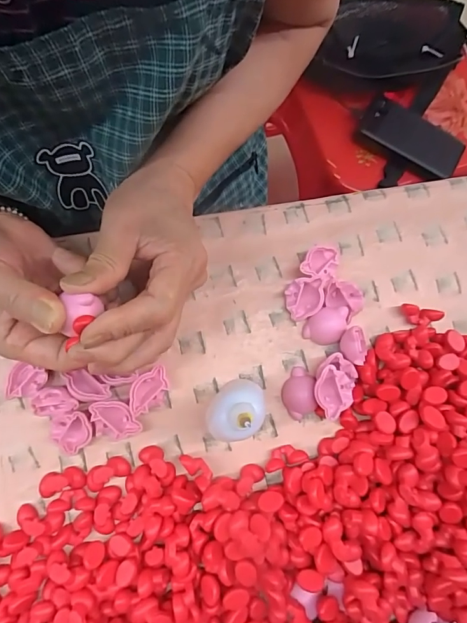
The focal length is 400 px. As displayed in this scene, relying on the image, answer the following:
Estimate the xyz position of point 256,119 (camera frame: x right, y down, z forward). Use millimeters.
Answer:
(19, -158, 338)

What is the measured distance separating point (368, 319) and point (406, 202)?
0.357 feet

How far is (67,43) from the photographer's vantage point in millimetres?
207

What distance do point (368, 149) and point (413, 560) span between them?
567 millimetres

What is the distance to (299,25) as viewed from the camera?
33.2 cm

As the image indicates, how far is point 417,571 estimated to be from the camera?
10.46 inches

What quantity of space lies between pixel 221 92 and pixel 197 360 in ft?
0.66

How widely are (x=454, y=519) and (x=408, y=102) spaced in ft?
2.10

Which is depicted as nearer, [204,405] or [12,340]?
[12,340]

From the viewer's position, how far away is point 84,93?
0.784 feet

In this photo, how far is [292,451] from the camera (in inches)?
11.47

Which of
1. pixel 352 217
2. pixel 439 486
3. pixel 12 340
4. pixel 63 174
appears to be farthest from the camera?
pixel 352 217

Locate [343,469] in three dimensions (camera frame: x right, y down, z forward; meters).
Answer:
(0.076, 0.110, 0.278)

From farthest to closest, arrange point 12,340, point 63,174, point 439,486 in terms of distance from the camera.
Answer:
point 63,174, point 439,486, point 12,340

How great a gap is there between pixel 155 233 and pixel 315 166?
19.23 inches

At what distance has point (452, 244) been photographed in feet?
1.12

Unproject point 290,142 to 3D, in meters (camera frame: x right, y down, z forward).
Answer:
(0.097, -0.288, 0.698)

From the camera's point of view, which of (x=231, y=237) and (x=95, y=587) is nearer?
(x=95, y=587)

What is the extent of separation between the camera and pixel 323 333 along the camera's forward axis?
12.12 inches

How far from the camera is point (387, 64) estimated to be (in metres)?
0.60

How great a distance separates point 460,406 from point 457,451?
1.59 inches

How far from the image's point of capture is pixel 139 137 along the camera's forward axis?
0.849ft
